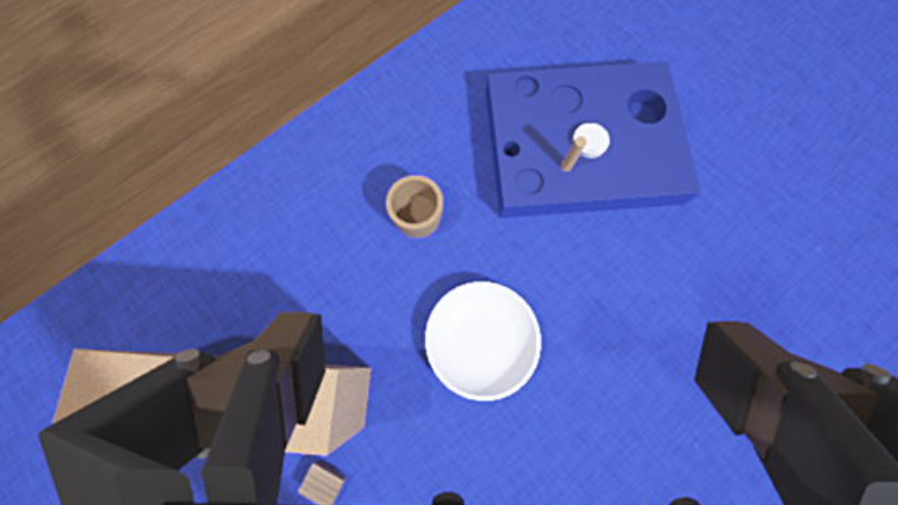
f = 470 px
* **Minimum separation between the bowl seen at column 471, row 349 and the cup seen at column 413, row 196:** 6.6 cm
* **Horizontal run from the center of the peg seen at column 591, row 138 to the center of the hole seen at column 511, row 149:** 8.4 cm
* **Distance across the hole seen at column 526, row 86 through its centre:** 2.7 cm
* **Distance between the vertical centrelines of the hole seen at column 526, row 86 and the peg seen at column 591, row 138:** 9.4 cm
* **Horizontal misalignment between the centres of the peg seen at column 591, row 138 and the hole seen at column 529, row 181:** 8.0 cm
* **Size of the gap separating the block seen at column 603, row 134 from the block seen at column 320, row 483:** 29.9 cm
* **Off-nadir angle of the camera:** 13 deg
